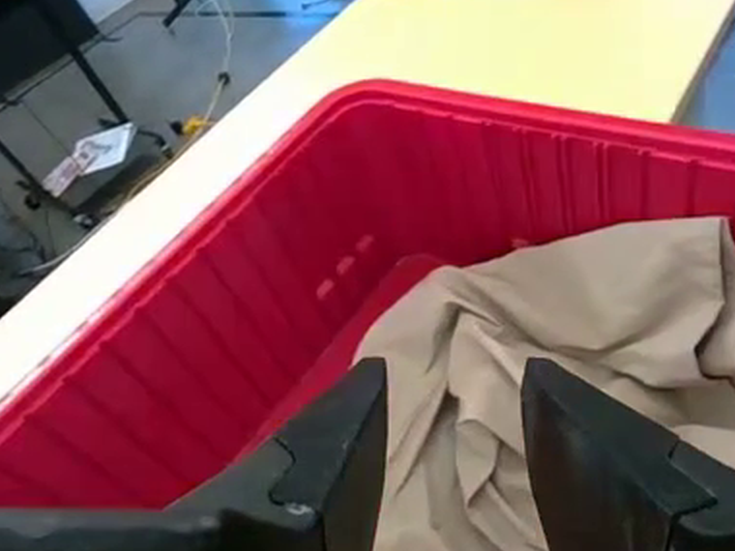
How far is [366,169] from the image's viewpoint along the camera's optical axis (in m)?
0.588

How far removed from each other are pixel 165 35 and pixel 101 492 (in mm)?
3679

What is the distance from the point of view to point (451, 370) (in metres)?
0.469

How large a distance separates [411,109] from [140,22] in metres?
4.071

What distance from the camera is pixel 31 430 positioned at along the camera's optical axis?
41.5cm

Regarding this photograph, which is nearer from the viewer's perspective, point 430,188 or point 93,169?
point 430,188

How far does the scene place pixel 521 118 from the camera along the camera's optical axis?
45.0 centimetres

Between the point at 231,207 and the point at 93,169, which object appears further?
the point at 93,169

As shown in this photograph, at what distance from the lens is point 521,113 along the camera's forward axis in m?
0.450

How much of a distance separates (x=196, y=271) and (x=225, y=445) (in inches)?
6.67

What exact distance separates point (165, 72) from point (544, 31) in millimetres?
2721

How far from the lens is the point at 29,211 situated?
2553mm

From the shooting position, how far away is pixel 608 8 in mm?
964

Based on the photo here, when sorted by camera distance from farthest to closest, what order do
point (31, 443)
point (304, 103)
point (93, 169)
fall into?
point (93, 169) → point (304, 103) → point (31, 443)

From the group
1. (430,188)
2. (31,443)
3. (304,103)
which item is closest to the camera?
(31,443)

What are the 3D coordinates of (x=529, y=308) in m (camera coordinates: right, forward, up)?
(0.128, 0.489, -0.026)

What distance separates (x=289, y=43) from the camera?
3007 mm

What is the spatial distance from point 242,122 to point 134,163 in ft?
5.193

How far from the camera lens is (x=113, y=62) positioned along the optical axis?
11.896 feet

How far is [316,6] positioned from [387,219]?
290.9cm

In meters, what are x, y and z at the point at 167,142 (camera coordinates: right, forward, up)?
(-0.826, 2.642, 0.553)

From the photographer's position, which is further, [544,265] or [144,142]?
[144,142]

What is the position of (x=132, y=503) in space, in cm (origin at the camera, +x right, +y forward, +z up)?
(-18.3, 49.5, -17.8)
